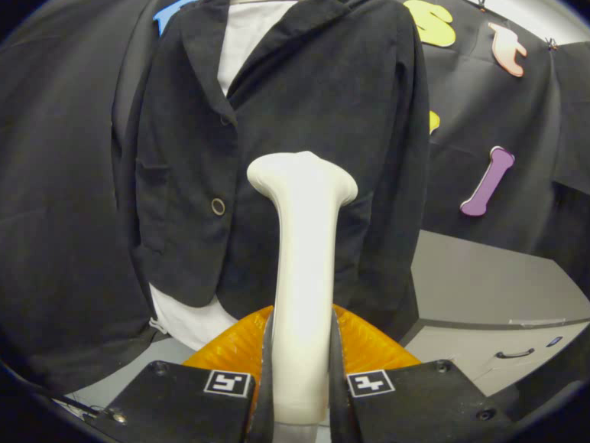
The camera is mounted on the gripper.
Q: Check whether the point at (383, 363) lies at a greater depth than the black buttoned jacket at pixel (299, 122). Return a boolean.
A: false
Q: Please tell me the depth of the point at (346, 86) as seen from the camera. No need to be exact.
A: Approximately 23 cm.
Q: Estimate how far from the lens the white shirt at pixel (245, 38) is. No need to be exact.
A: Maybe 23 cm.
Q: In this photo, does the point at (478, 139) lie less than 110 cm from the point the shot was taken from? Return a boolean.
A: true
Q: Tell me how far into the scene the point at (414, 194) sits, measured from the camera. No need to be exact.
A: Roughly 28 cm from the viewpoint.
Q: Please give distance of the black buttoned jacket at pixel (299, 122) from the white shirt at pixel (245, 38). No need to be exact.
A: Roughly 17 cm in a straight line.
